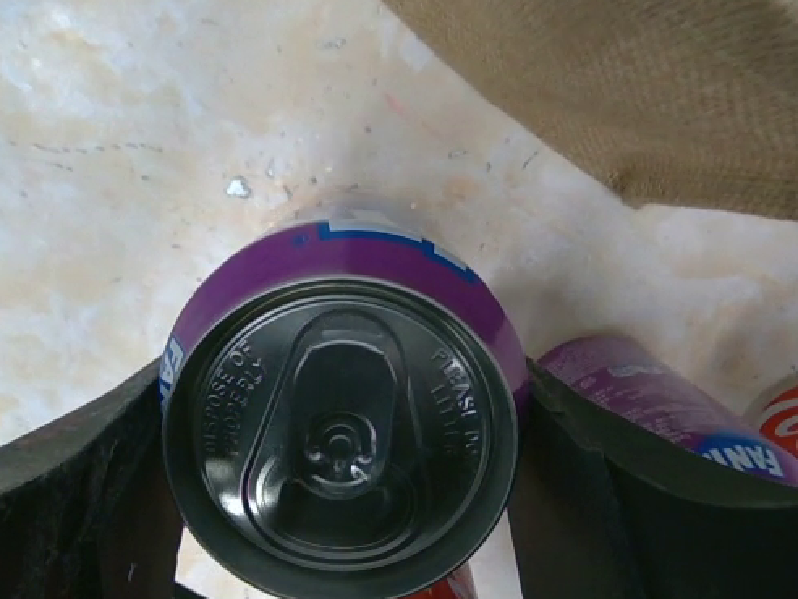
What gripper opening do I need for the purple beverage can at 343,379, in meters?
Answer: Probably around 0.065 m.
Checking: how far is the purple beverage can at 343,379 from my camera right now, in meters?
Answer: Somewhere near 0.102 m.
